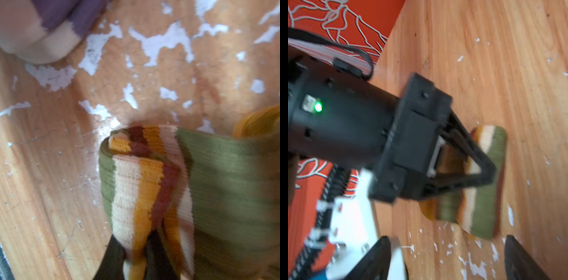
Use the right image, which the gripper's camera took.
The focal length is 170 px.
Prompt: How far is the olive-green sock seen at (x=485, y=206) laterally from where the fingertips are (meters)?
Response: 0.039 m to the right to line up with the olive-green sock seen at (x=485, y=206).

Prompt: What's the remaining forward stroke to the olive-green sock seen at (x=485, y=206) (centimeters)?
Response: Roughly 5.7 cm.

